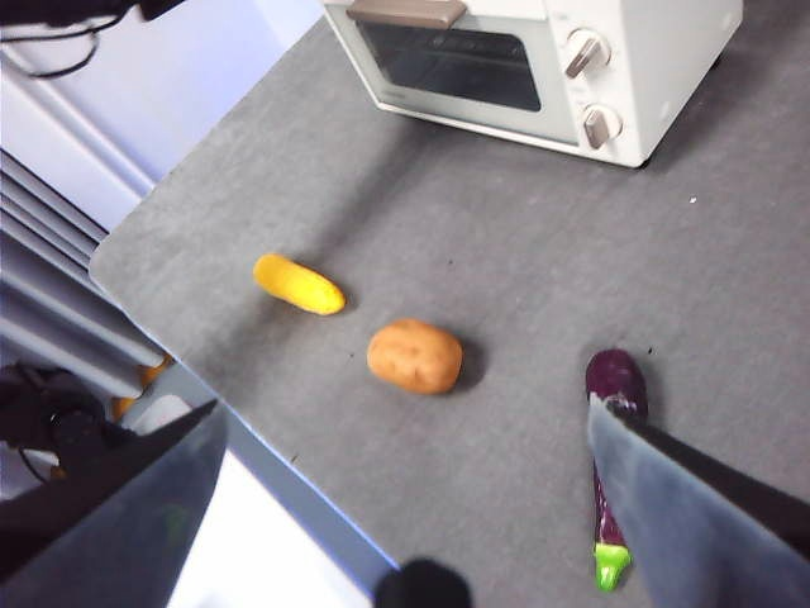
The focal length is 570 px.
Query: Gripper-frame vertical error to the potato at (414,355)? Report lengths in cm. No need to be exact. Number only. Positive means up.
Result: -14
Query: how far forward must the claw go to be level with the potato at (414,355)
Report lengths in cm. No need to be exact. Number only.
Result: 32
